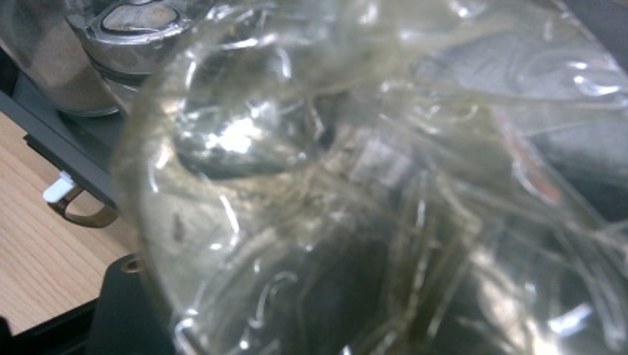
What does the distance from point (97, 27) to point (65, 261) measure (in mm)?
273

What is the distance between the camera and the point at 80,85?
201 mm

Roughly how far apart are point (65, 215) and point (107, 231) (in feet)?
0.31

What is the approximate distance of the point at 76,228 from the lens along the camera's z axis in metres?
0.32

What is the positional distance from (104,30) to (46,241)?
11.26 inches

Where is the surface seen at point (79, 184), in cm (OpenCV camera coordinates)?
(-16.4, 0.5, 22.4)

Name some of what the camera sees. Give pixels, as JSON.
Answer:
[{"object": "glass bottle", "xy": [384, 193]}]

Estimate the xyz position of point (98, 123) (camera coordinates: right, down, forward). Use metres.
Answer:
(-0.152, -0.038, 0.226)

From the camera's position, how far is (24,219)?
0.32 m

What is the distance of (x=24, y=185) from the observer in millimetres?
333

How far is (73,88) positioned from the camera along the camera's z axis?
0.660ft

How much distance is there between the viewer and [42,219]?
0.32 metres

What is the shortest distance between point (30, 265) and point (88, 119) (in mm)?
176

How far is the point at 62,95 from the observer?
205 mm

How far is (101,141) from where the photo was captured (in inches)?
8.67
